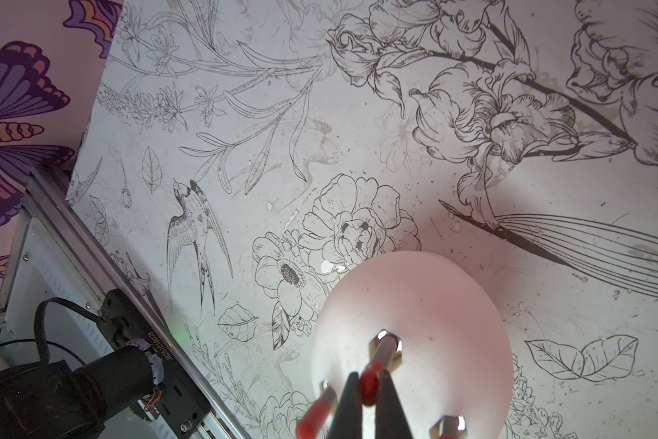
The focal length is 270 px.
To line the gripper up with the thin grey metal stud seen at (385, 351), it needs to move 0.7 cm right.
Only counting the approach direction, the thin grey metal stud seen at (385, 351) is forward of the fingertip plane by 1.8 cm.
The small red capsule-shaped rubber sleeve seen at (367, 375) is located 0.5 cm from the end effector's fingertips.
